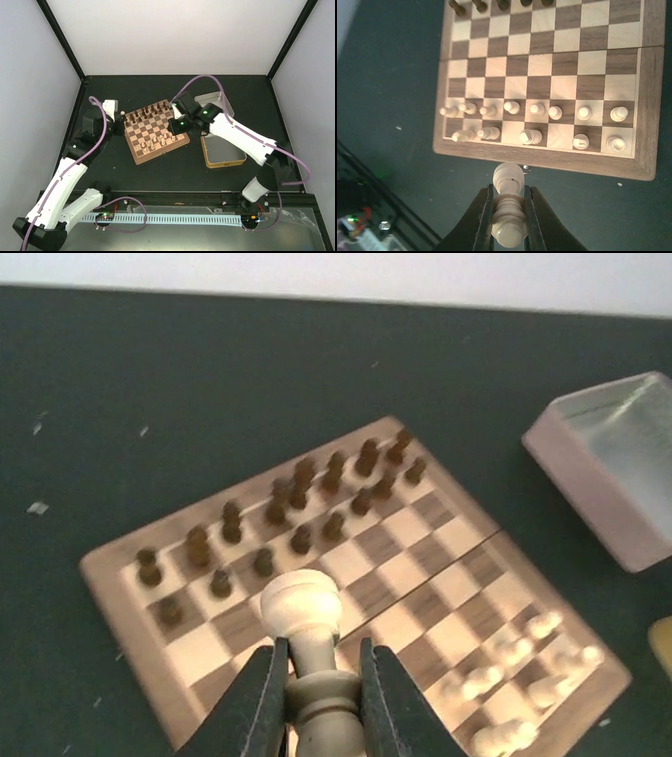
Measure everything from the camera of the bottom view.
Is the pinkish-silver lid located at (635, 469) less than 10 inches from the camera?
No
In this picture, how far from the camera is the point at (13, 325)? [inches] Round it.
18 inches
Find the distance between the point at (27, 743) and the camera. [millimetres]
293 millimetres
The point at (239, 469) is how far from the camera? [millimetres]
429 millimetres
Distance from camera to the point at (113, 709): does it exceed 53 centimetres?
No
